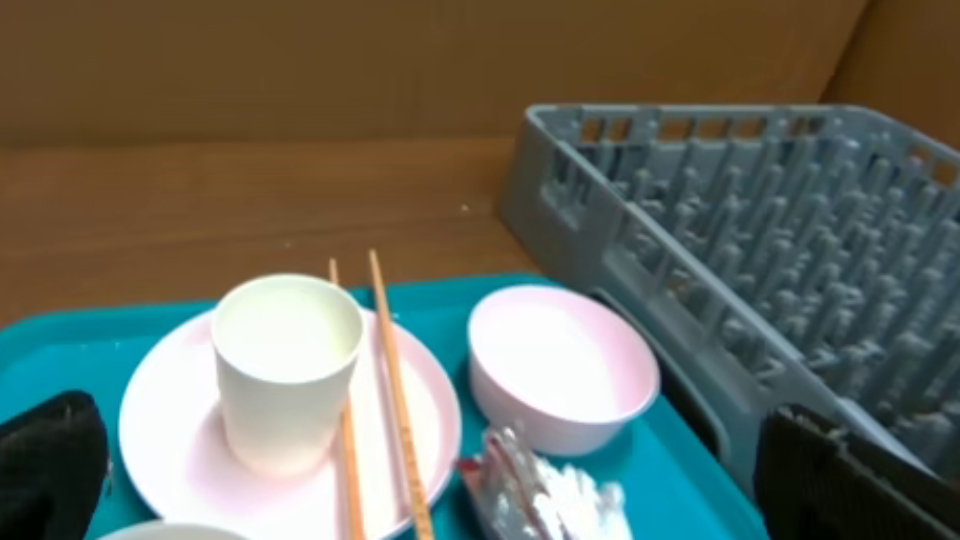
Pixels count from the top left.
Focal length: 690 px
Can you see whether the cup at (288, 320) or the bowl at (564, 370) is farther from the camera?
It would be the bowl.
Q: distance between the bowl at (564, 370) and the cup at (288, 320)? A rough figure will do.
Looks like 20 cm.
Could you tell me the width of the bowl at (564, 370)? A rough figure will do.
Just about 12 cm.
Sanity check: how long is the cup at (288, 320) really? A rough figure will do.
Approximately 10 cm.
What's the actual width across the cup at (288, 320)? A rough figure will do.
I'd say 6 cm.
